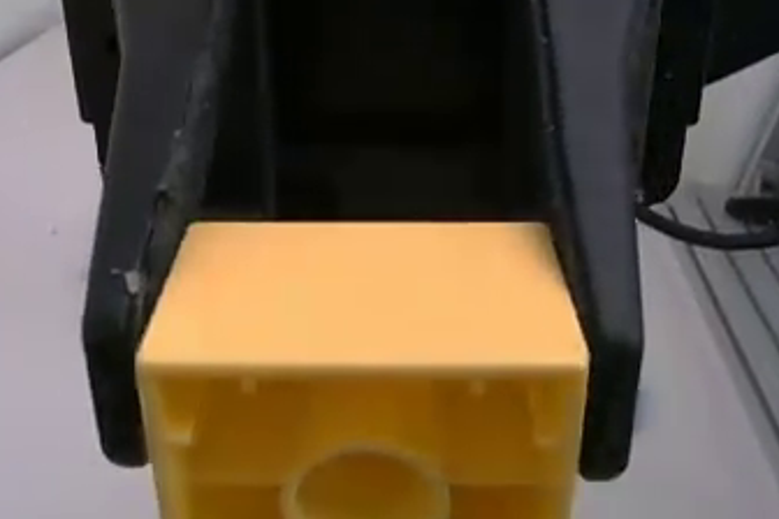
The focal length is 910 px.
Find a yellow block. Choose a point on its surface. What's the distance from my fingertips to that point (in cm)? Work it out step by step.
Where the fingertips would meet: pixel (381, 466), depth ≈ 9.5 cm
Yellow block: pixel (362, 300), depth ≈ 6.6 cm
Ahead = object depth - fingertip depth = 6.6 - 9.5 = -2.9 cm
Right of the fingertips ≈ -0.2 cm
Down from the fingertips ≈ -2.3 cm
Distance = √(ahead² + right² + down²) = √((-2.9)² + (-0.2)² + (-2.3)²) = 3.7 cm
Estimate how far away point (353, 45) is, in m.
0.14
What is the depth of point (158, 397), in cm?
6.2
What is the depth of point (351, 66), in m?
0.14
